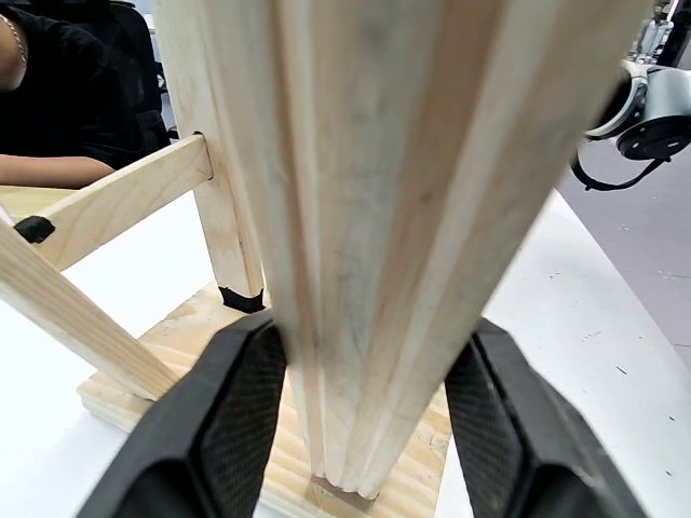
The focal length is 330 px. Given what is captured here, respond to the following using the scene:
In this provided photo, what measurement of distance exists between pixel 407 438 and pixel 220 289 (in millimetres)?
193

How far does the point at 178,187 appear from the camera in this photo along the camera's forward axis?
173 millimetres

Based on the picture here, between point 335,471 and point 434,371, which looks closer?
point 434,371

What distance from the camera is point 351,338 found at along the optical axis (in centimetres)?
7.2

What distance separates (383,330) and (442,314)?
0.013 m

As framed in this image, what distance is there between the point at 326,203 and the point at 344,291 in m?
0.018

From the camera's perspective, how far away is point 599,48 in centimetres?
3.6

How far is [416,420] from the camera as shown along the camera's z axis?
95 mm

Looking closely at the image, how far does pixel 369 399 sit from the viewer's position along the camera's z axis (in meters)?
0.088

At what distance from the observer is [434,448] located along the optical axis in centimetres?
17.8

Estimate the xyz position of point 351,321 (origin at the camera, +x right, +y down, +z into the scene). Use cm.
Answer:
(-0.1, 0.8, 6.8)

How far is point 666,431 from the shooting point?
9.29 inches

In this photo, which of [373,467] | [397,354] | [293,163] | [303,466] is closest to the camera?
[293,163]

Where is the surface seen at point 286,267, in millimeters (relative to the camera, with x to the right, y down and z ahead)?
(-14, -4, 65)

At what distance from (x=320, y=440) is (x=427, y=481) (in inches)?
3.10

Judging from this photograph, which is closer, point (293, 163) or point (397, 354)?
point (293, 163)

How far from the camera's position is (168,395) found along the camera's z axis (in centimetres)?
6.0

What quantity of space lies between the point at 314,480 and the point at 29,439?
0.204 metres

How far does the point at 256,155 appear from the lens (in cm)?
5.3

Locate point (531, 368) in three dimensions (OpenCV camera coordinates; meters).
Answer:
(0.034, 0.016, 0.064)

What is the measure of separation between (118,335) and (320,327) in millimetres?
126

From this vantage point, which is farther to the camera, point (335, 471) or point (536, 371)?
point (335, 471)

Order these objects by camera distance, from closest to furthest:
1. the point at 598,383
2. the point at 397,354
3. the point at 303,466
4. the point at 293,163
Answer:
the point at 293,163 < the point at 397,354 < the point at 303,466 < the point at 598,383
